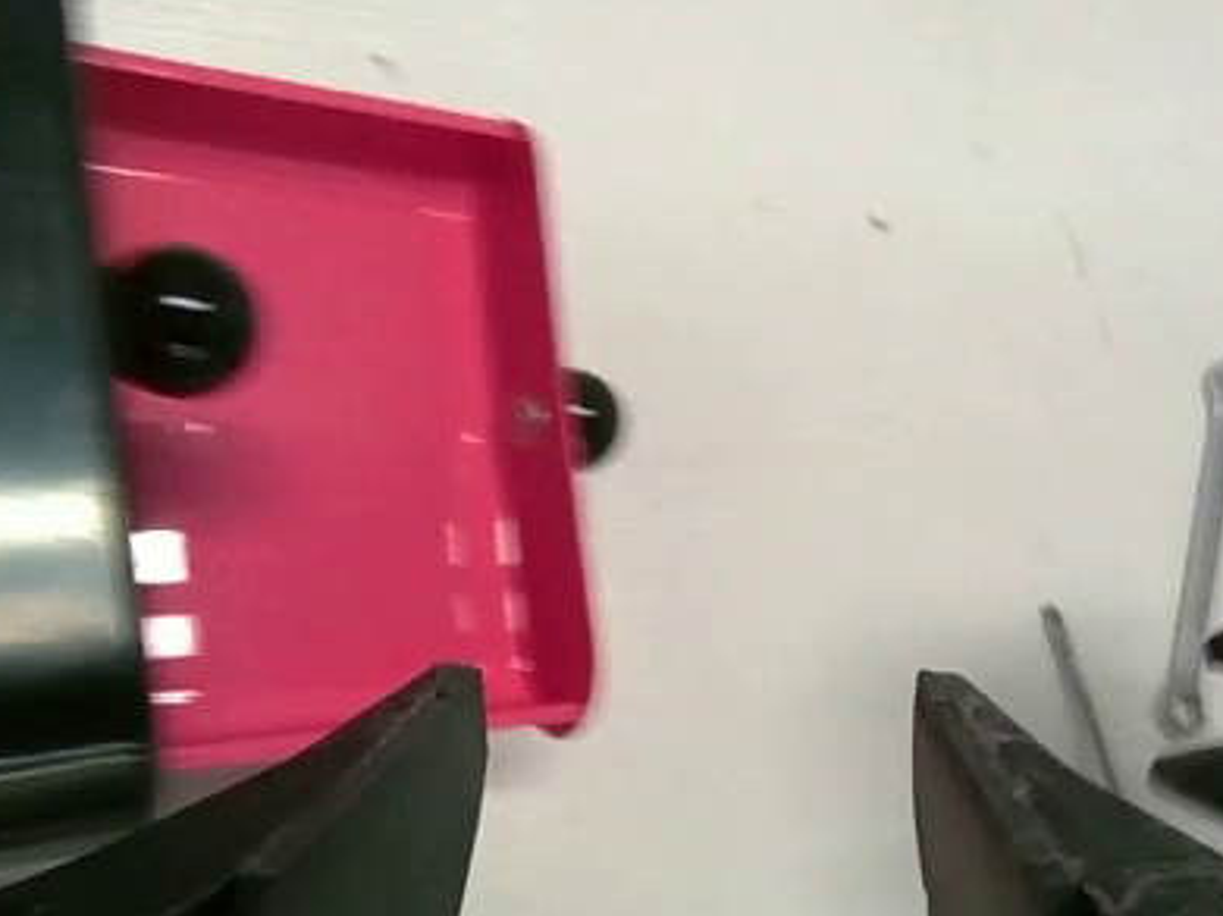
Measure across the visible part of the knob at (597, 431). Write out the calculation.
Actual span ≈ 2.5 cm
Edges: (592, 375), (600, 463)
Apparent span = √((600 − 592)² + (463 − 375)²) = 88 px
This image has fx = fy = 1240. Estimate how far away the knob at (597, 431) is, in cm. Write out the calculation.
Distance = focal length × actual span ÷ apparent span = 1240 × 2.5 ÷ 88 = 35.2 cm
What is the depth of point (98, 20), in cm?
39.0
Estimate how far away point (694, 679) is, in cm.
44.4
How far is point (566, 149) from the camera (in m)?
0.46
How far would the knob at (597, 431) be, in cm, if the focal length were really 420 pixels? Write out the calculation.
Distance = focal length × actual span ÷ apparent span = 420 × 2.5 ÷ 88 = 11.9 cm
